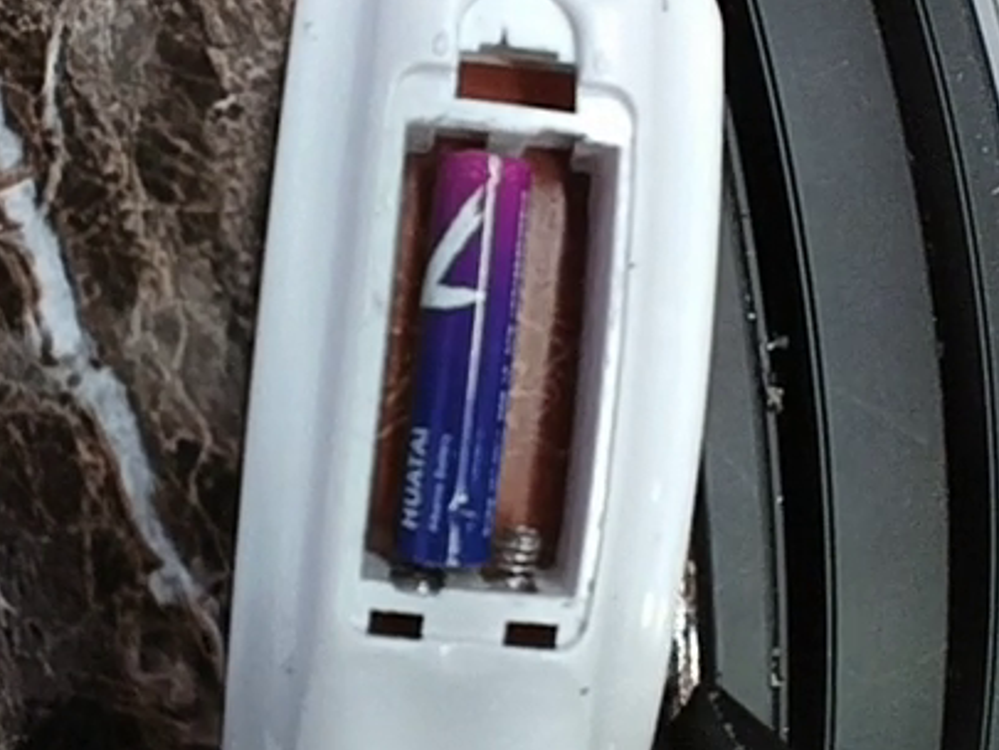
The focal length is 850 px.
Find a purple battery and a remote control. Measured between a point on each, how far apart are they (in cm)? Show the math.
Purple battery: pixel (460, 341), depth ≈ 8.3 cm
Remote control: pixel (346, 314), depth ≈ 8.3 cm
Difference in the image plane ≈ 1.1 cm
Depth difference = 8.3 - 8.3 = 0.0 cm
Straight-line distance = √(difference in the image plane² + depth difference²) = √(1.1² + 0.0²) = 1.1 cm
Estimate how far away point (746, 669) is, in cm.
9.7
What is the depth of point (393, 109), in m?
0.08
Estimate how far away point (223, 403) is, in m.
0.10
